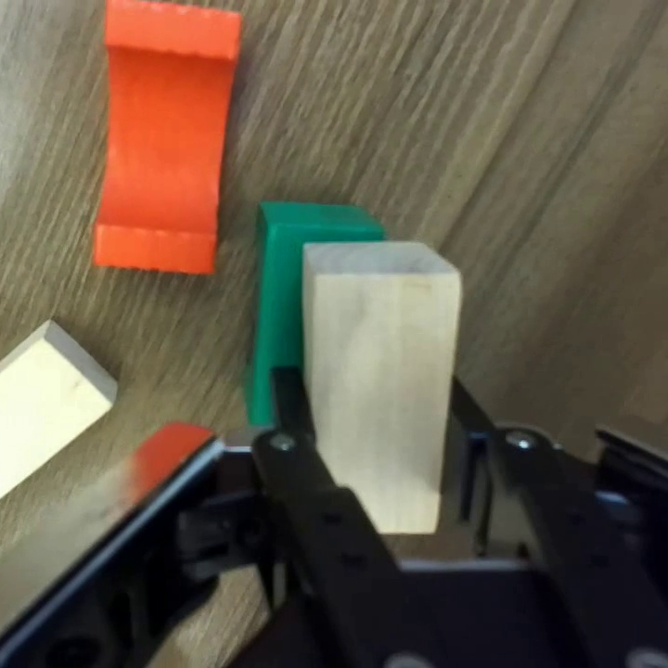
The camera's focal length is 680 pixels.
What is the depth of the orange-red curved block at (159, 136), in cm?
17.6
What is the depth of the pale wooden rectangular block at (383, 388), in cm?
15.1
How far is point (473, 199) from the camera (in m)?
0.197
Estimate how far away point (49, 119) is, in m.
0.181
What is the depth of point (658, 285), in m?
0.211
